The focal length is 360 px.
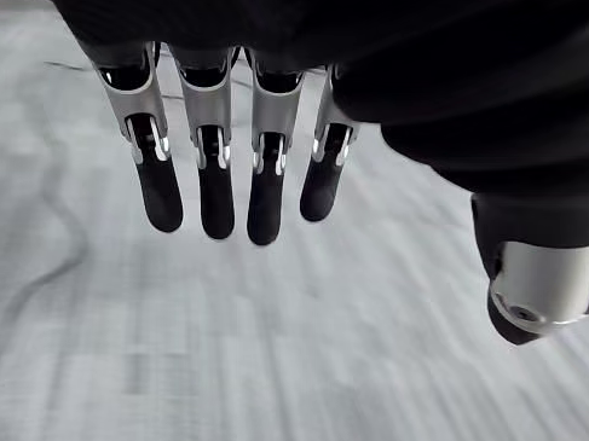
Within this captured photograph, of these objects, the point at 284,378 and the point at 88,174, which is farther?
the point at 88,174

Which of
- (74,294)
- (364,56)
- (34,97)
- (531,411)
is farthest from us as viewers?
(34,97)

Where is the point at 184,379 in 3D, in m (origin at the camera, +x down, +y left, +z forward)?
(0.260, 0.180, 0.595)

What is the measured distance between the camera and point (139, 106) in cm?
11.8

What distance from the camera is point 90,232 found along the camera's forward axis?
73.5 cm

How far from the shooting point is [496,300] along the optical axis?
3.82 inches

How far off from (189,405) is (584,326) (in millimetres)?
1054

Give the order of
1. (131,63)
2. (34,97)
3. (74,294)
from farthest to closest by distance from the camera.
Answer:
(34,97)
(74,294)
(131,63)

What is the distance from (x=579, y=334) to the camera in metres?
0.99

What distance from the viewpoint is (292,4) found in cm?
5.6

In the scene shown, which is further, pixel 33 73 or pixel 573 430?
pixel 33 73

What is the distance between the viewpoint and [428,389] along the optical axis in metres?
0.73

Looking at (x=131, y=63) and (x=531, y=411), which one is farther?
(x=531, y=411)

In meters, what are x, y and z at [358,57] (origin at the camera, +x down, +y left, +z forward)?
(-0.027, -0.011, 0.061)

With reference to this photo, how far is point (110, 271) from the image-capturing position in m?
0.69

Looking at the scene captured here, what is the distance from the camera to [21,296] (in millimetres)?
607

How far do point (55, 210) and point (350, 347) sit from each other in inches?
26.26

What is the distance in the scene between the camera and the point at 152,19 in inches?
2.56

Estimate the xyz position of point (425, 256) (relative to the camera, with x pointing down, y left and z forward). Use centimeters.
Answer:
(10.1, -36.2, 102.5)

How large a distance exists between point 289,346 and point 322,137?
624mm

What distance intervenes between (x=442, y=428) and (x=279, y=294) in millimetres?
387

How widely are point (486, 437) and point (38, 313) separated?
830 millimetres

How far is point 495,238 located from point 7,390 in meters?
0.67
